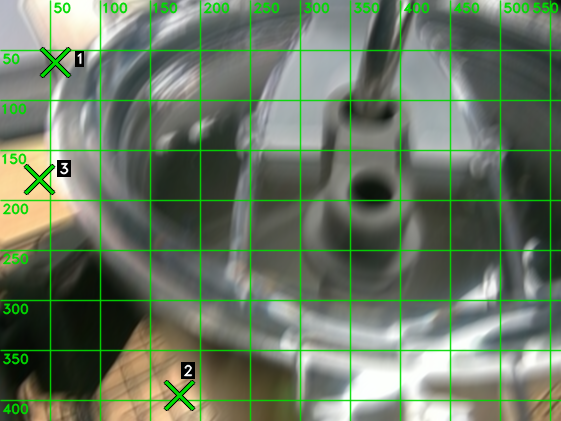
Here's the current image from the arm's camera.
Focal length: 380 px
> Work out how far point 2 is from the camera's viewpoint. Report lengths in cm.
18.1
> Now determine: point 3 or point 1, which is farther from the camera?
point 1
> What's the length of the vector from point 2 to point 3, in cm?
18.4
